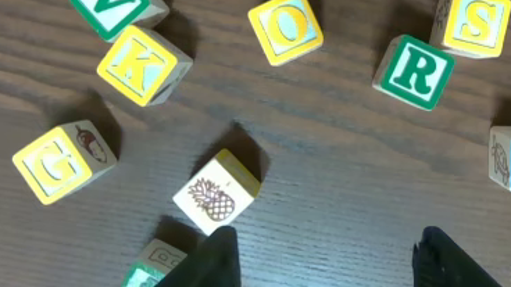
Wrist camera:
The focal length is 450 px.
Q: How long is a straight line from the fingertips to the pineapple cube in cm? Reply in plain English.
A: 13.9 cm.
